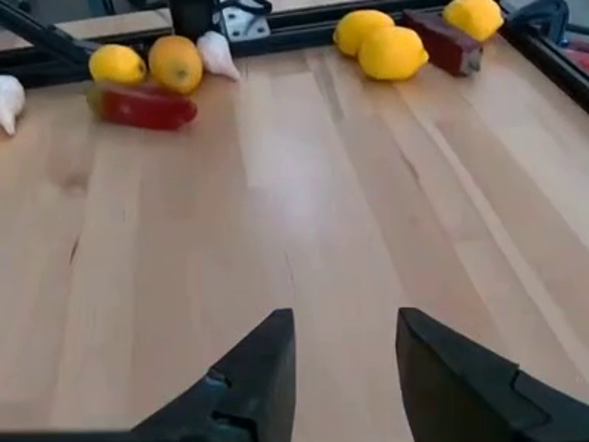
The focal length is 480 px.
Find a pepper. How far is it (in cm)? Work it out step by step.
Location: (142, 107)
Opposite edges: (88, 98), (195, 113)
Span in pixels = sqrt((195 - 88)**2 + (113 - 98)**2) = 108 px
Actual span ~ 11.5 cm
Depth = focal length * actual span / span in pixels = 480 * 11.5 / 108 = 51.1 cm
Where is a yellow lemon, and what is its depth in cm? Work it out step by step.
Location: (115, 64)
Opposite edges: (89, 64), (143, 64)
Span in pixels = 143 - 89 = 54 px
Actual span ~ 5.9 cm
Depth = focal length * actual span / span in pixels = 480 * 5.9 / 54 = 52.4 cm
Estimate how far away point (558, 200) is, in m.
0.38
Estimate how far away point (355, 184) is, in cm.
41.4
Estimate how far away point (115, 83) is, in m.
0.50
